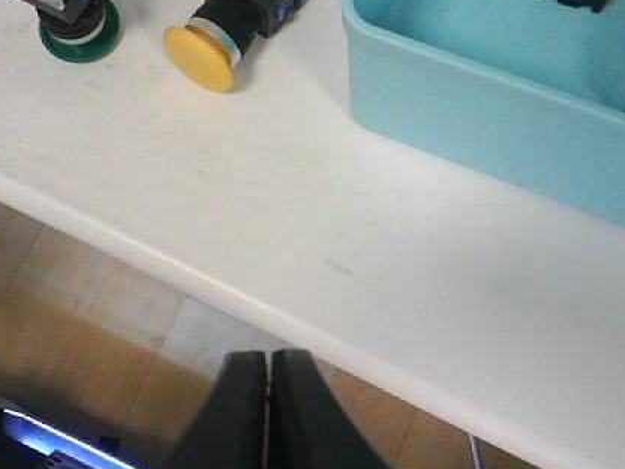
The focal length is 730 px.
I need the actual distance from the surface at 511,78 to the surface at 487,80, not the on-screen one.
Approximately 0.3 in
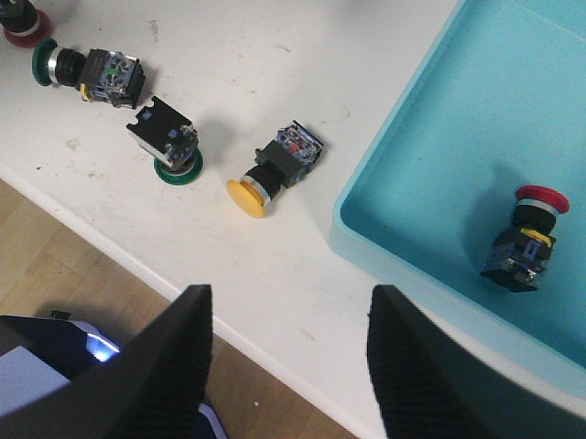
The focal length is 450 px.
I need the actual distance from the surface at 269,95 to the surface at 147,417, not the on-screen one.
Approximately 13.9 in
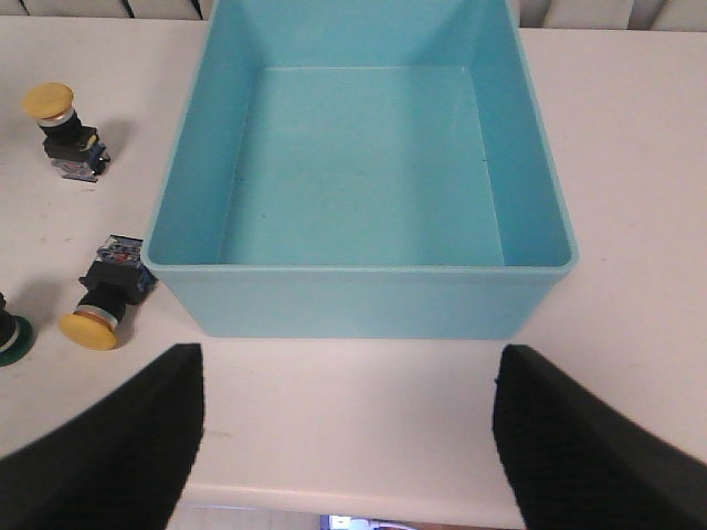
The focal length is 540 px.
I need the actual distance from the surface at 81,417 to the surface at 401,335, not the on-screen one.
Approximately 11.5 in
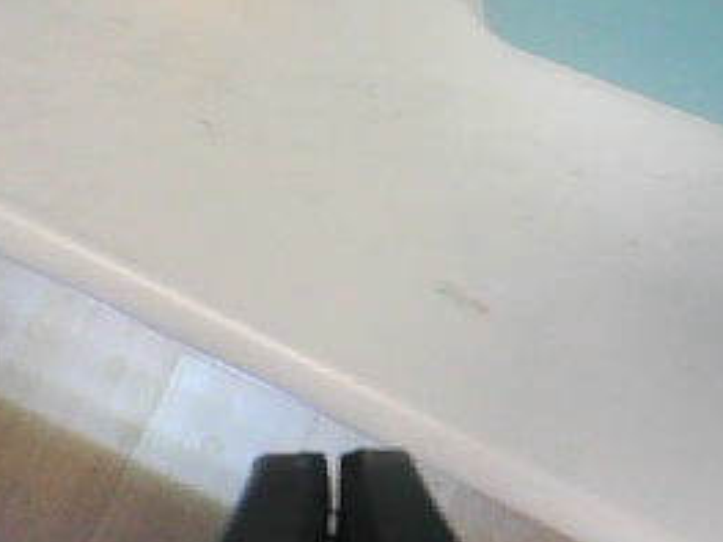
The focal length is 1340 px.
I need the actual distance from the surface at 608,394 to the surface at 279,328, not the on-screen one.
Approximately 3.2 in
